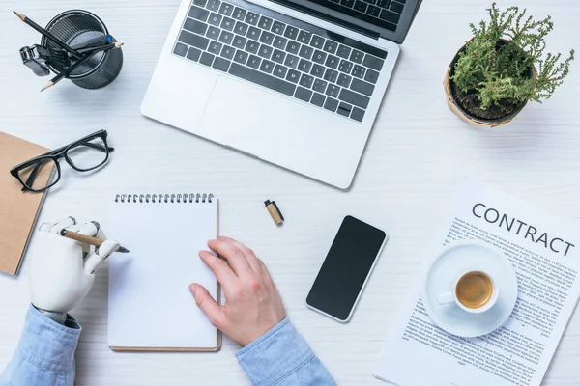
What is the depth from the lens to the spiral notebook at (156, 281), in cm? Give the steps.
Edges: (163, 193), (163, 351)
Actual size across the line of sight ≈ 24.6 cm
Apparent size = 351 - 193 = 158 px
Focal length ≈ 550 px
Distance from the camera = focal length × actual size / apparent size = 550 × 24.6 / 158 = 85.6 cm
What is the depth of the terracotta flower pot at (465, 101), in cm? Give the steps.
Edges: (449, 62), (510, 121)
Actual size across the line of sight ≈ 12.6 cm
Apparent size = √((510 - 449)² + (121 - 62)²) = 85 px
Distance from the camera = focal length × actual size / apparent size = 550 × 12.6 / 85 = 81.5 cm
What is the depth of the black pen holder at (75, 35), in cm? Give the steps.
Edges: (44, 47), (121, 47)
Actual size across the line of sight ≈ 12.0 cm
Apparent size = 121 - 44 = 77 px
Distance from the camera = focal length × actual size / apparent size = 550 × 12.0 / 77 = 85.7 cm
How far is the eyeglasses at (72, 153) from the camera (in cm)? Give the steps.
Edges: (11, 175), (107, 134)
Actual size across the line of sight ≈ 16.9 cm
Apparent size = √((107 - 11)² + (175 - 134)²) = 104 px
Distance from the camera = focal length × actual size / apparent size = 550 × 16.9 / 104 = 89.4 cm
